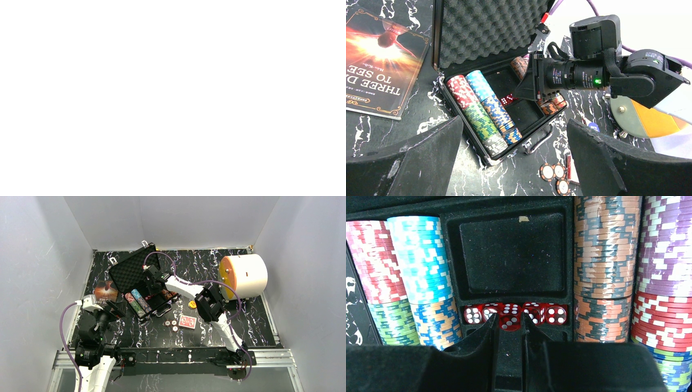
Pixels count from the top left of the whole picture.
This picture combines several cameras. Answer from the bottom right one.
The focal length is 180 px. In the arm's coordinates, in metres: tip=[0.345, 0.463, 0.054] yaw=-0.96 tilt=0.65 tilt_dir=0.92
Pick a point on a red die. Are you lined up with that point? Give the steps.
Red die: at (510, 323)
Where the gripper would land if lowered vertically: (509, 316)
Offset right in the image ≈ 0.000 m
Offset up in the image ≈ -0.006 m
Image right, in the arm's axes = (cos(yaw), sin(yaw)) = (cos(-0.96), sin(-0.96)) = (0.574, -0.819)
Image up, in the arm's axes = (-sin(yaw), cos(yaw)) = (0.819, 0.574)
Move = offset right * image right + offset up * image up = 0.000 * (0.574, -0.819) + (-0.006) * (0.819, 0.574) = (-0.005, -0.003) m
New position = tip + move = (0.345, 0.463) + (-0.005, -0.003) = (0.340, 0.460) m
Distance to move = sqrt((-0.005)^2 + (-0.003)^2) = 0.006 m
Lined up (within 0.02 m)? 0.006 < 0.02, so yes
